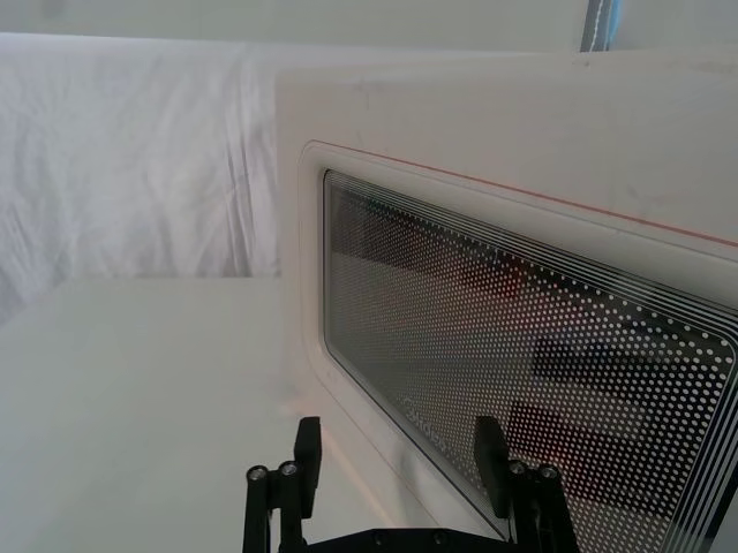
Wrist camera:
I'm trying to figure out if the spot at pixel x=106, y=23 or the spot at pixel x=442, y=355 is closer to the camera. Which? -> spot at pixel x=442, y=355
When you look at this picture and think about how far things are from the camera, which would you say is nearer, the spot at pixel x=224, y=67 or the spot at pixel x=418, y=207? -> spot at pixel x=418, y=207
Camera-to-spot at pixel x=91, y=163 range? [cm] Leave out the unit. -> 62.0
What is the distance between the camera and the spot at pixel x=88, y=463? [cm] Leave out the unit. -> 32.3
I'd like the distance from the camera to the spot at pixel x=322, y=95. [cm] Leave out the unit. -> 25.0
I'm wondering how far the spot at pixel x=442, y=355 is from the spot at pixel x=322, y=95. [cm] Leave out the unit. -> 15.4
